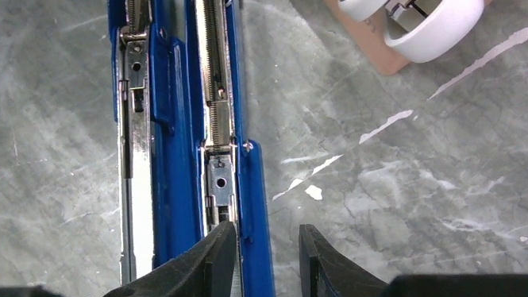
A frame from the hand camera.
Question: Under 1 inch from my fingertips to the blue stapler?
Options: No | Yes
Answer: No

